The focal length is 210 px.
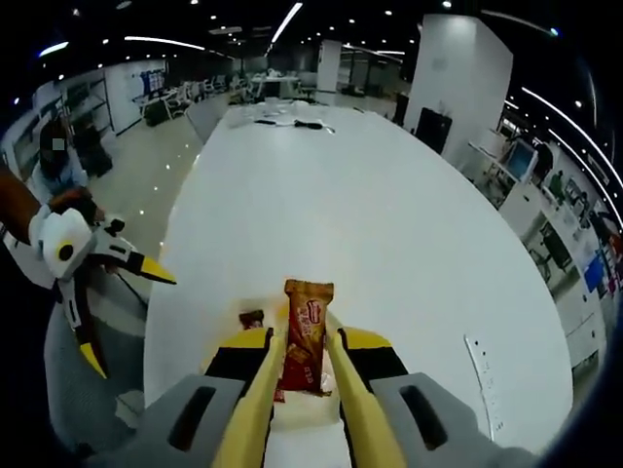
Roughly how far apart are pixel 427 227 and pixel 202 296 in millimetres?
548

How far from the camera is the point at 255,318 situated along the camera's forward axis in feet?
0.941

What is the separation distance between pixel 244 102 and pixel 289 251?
5497 millimetres

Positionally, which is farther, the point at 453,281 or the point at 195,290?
the point at 453,281

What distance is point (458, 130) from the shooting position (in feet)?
5.710

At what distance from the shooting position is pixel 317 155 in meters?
0.701

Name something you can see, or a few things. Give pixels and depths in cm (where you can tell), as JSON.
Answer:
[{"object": "red-orange snack packet", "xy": [309, 327], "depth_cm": 12.5}, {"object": "person", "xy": [58, 180]}]

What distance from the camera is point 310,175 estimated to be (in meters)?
0.599

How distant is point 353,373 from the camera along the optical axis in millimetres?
62

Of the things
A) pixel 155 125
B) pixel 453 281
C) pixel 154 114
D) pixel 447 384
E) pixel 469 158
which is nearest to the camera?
pixel 447 384

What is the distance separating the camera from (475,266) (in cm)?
40.4

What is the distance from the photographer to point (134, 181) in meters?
2.244

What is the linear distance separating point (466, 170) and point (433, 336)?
106.69 inches

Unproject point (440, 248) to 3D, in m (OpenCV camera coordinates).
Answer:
(0.332, 0.024, 0.439)

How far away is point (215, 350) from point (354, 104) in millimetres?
5279

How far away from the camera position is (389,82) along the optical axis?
13.447 feet

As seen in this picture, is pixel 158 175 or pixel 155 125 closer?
pixel 158 175

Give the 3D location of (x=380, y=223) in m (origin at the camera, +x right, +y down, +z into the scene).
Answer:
(0.175, -0.036, 0.476)
